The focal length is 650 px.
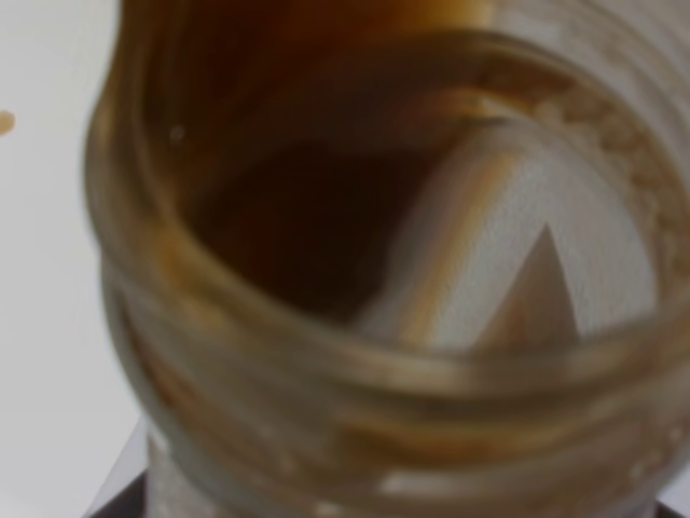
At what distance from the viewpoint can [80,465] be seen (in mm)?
356

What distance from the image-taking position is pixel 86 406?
1.069 ft

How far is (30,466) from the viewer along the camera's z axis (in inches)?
12.51

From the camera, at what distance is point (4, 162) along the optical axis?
214mm

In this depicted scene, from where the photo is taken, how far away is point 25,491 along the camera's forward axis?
1.074ft

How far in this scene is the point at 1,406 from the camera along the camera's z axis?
0.910 ft
